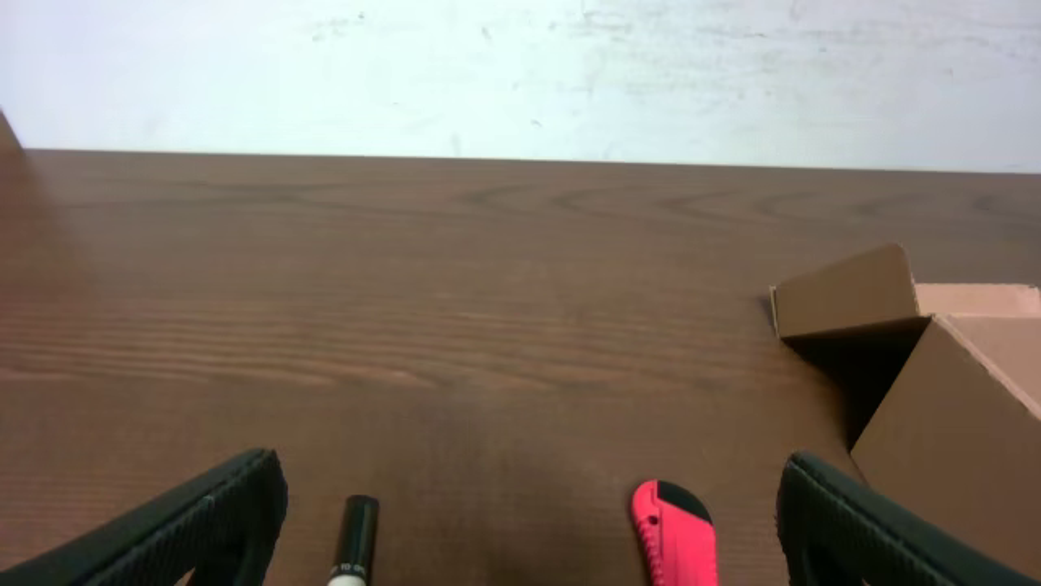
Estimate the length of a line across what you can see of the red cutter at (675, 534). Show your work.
Physical size: about 3.3 cm
Endpoints: (643, 544), (711, 524)
Size in pixels = sqrt((711 - 643)^2 + (544 - 524)^2) = 71 px
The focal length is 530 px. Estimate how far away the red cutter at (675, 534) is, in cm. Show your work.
Distance from the camera = focal length * physical size / size in pixels = 530 * 3.3 / 71 = 24.6 cm
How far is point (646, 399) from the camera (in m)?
0.319
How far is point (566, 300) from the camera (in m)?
0.395
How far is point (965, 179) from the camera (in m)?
0.597
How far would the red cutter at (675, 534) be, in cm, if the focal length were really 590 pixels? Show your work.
Distance from the camera = focal length * physical size / size in pixels = 590 * 3.3 / 71 = 27.4 cm
